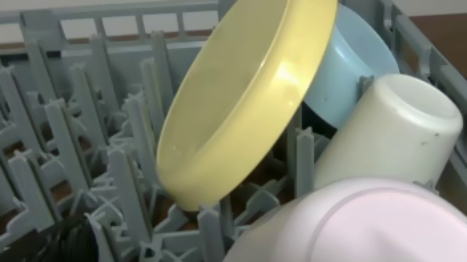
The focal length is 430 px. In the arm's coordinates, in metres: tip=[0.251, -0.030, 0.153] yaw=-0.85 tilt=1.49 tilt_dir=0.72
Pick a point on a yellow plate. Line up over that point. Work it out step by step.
Yellow plate: at (253, 68)
Going straight down, the gripper lands: below the picture
Error right in the picture: about -0.016 m
Error up in the picture: about 0.138 m
Picture right, in the arm's axes = (cos(yaw), sin(yaw)) = (cos(-0.85), sin(-0.85)) = (0.660, -0.751)
Picture up, in the arm's axes = (-sin(yaw), cos(yaw)) = (0.751, 0.660)
Move = error right * picture right + error up * picture up = -0.016 * (0.660, -0.751) + 0.138 * (0.751, 0.660) = (0.093, 0.103) m
New position = tip + move = (0.251, -0.030) + (0.093, 0.103) = (0.344, 0.073) m
Length of the move = sqrt(0.093^2 + 0.103^2) = 0.139 m
Lined up already (within 0.02 m)? 0.139 >= 0.02, so no
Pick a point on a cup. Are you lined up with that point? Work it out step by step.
Cup: at (393, 142)
Going straight down, the gripper lands: below the picture
Error right in the picture: about 0.060 m
Error up in the picture: about 0.128 m
Picture right, in the arm's axes = (cos(yaw), sin(yaw)) = (cos(-0.85), sin(-0.85)) = (0.660, -0.751)
Picture up, in the arm's axes = (-sin(yaw), cos(yaw)) = (0.751, 0.660)
Move = error right * picture right + error up * picture up = 0.060 * (0.660, -0.751) + 0.128 * (0.751, 0.660) = (0.136, 0.039) m
New position = tip + move = (0.251, -0.030) + (0.136, 0.039) = (0.387, 0.009) m
Length of the move = sqrt(0.136^2 + 0.039^2) = 0.141 m
Lined up (within 0.02 m)? 0.141 >= 0.02, so no
